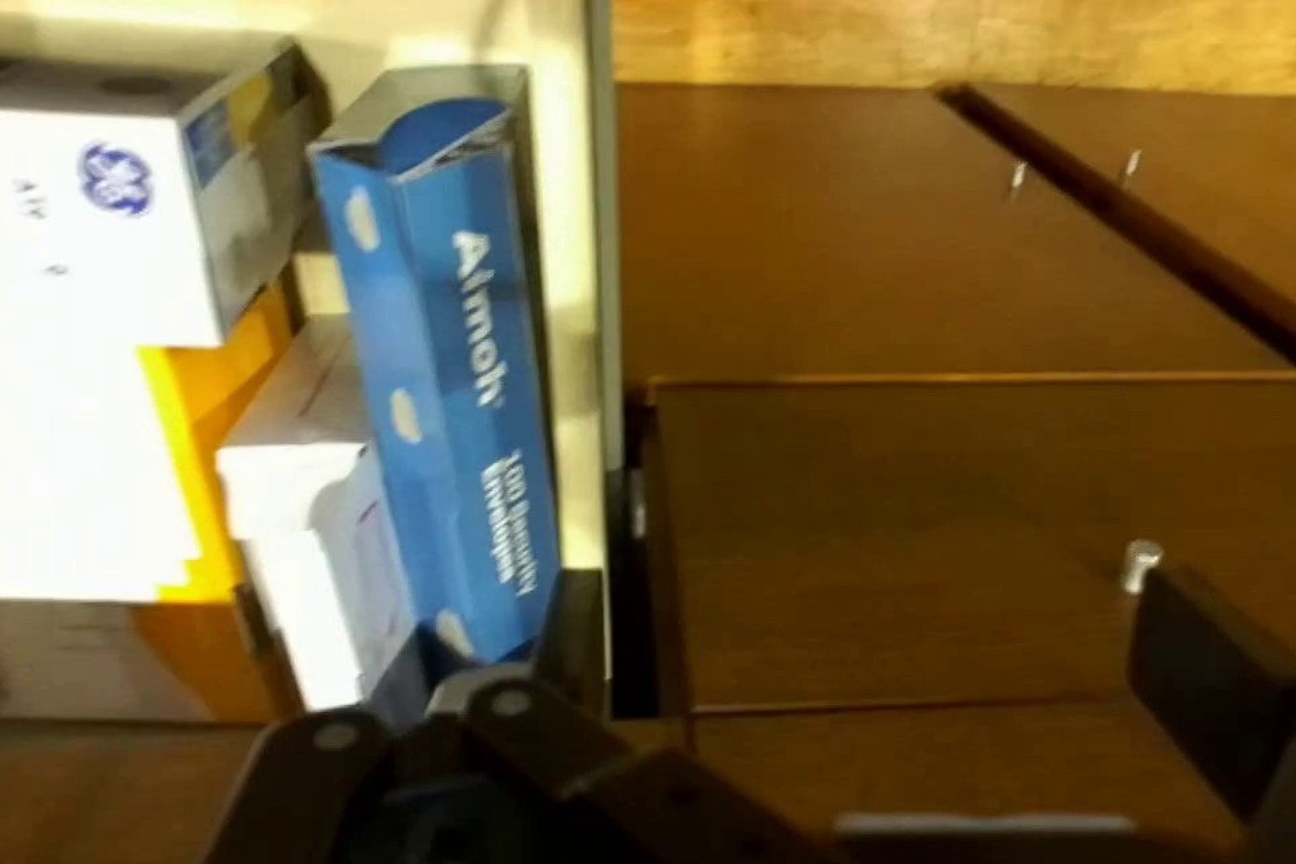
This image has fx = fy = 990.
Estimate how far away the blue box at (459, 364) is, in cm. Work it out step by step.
Actual size ≈ 5.4 cm
Endpoints: (360, 373), (539, 358)
Size in pixels = √((539 − 360)² + (373 − 358)²) = 180 px
Depth = focal length × actual size / size in pixels = 990 × 5.4 / 180 = 29.7 cm
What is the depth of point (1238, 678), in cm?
13.0
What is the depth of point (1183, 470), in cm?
45.8
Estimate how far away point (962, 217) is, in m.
0.758
